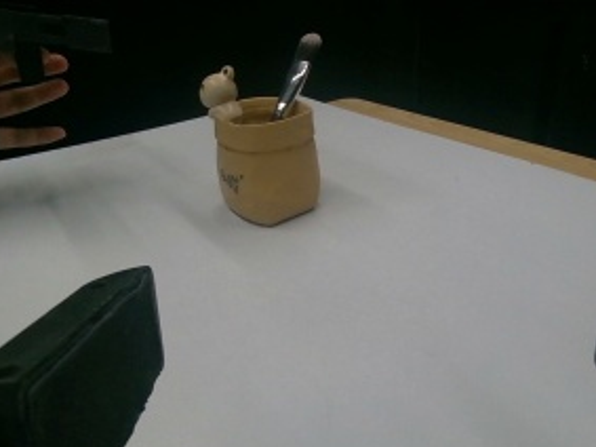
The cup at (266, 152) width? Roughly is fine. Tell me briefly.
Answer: Around 7 centimeters across.
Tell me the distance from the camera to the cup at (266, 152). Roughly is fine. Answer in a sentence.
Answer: The camera is 31 centimeters from the cup at (266, 152).
